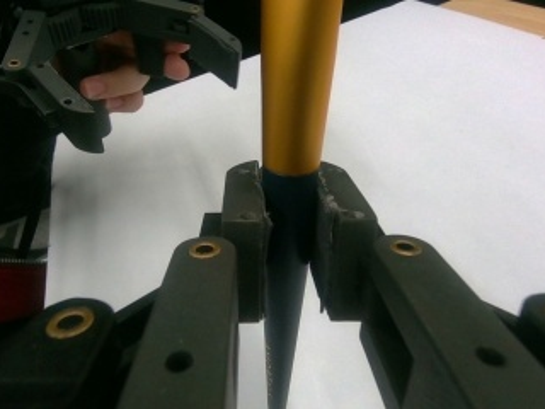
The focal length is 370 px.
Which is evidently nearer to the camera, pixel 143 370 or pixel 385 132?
pixel 143 370

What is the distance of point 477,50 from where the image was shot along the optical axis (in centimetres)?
38.0

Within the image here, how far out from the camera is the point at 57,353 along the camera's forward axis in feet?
0.167

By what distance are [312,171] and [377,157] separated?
215 millimetres

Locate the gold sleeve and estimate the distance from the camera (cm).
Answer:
[298,84], 7.8 cm

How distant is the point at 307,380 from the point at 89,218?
0.732 ft

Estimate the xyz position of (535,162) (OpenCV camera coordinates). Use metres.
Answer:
(0.179, -0.028, 0.259)

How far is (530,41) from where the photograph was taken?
0.372 m

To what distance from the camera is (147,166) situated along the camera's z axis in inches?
13.46

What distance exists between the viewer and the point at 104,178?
0.342 metres

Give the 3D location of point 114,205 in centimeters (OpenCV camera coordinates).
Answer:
(-13.5, 0.1, 31.1)

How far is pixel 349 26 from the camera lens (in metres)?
0.478

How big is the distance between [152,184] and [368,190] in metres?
0.182

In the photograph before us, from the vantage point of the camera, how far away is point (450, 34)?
0.414 metres

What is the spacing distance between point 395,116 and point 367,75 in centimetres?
8.2

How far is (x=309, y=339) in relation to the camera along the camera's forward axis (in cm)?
19.9

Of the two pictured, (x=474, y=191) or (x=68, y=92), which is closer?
(x=68, y=92)

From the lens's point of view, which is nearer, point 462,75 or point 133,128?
point 462,75
